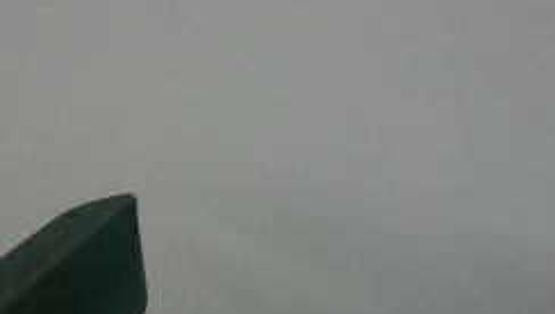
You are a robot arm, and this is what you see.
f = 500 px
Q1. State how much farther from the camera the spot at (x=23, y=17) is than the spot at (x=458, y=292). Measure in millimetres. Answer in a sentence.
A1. I'd say 130 mm.

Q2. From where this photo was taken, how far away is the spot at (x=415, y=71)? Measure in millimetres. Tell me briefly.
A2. Somewhere near 217 mm.

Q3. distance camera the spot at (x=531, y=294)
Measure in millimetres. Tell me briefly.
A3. Approximately 146 mm.

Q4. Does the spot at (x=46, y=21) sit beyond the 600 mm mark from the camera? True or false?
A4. False

